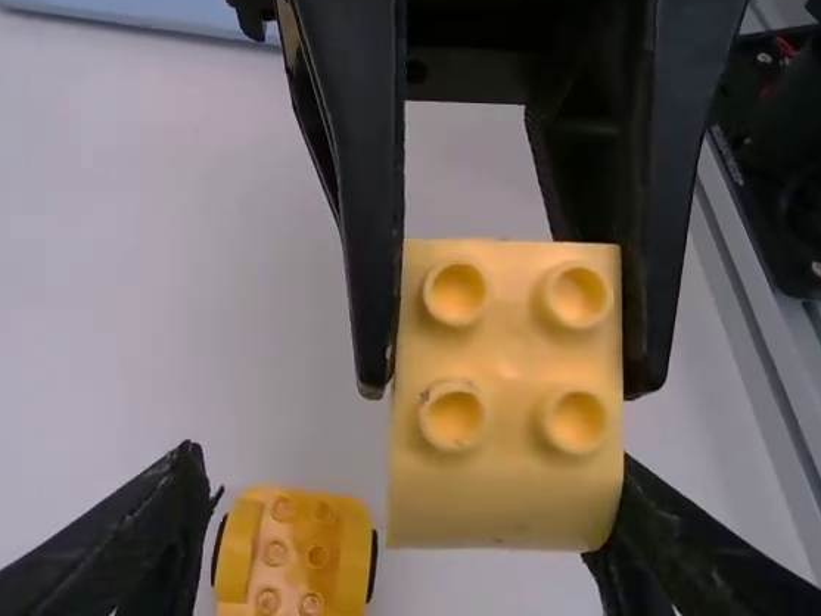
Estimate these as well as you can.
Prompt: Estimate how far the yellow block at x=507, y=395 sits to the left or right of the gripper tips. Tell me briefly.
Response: 1.6 centimetres right, approximately.

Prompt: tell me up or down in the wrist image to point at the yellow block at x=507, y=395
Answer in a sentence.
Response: That's a move up.

